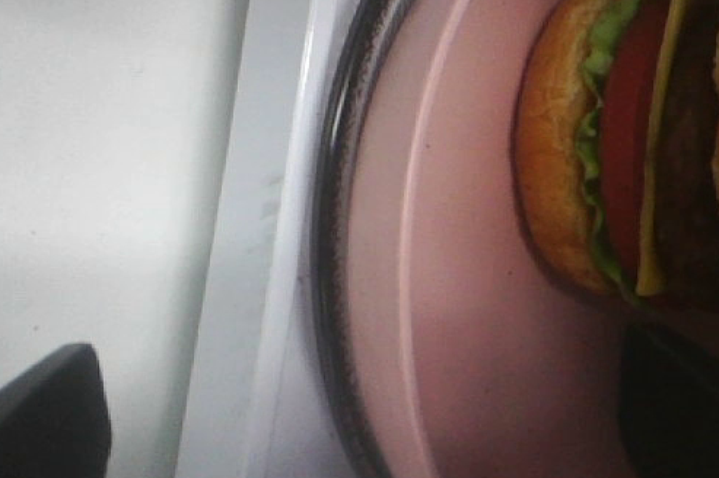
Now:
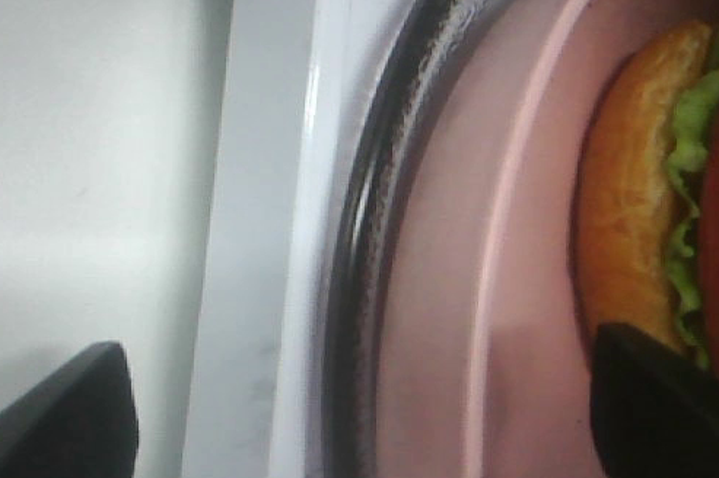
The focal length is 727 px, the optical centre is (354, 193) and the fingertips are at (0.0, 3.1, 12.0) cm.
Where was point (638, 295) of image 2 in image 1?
[554, 168]
